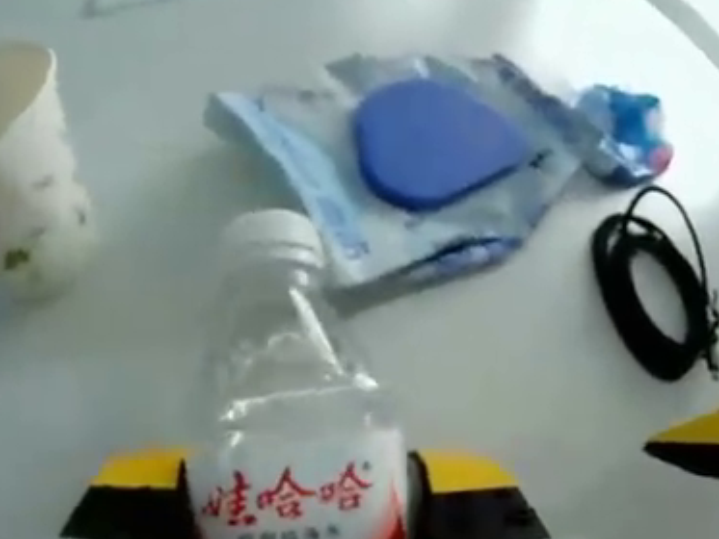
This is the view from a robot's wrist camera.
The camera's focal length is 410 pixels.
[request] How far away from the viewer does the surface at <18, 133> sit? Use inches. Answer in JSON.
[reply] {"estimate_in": 2.8}
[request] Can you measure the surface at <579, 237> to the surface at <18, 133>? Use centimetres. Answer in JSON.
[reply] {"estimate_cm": 25.2}
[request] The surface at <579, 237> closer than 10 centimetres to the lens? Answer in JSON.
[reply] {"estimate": false}
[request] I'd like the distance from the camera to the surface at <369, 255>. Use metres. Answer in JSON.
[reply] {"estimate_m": 0.151}
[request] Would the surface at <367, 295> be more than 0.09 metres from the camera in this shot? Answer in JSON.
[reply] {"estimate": true}
